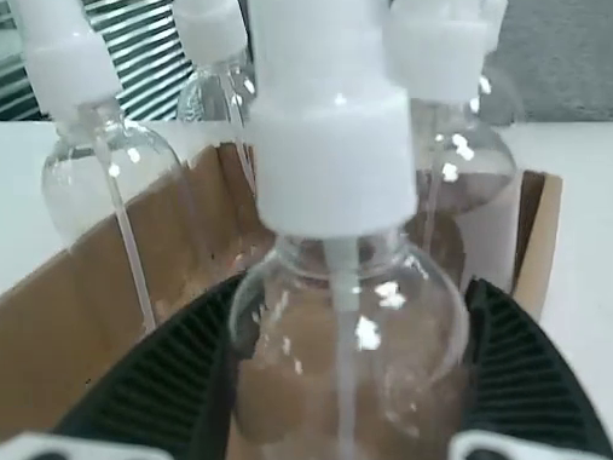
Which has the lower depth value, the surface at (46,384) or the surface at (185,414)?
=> The surface at (185,414).
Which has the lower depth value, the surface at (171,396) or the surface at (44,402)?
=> The surface at (171,396).
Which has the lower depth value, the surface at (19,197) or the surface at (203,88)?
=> The surface at (203,88).
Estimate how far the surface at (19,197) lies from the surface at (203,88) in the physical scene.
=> 0.26 metres.
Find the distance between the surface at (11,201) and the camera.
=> 0.39 metres.
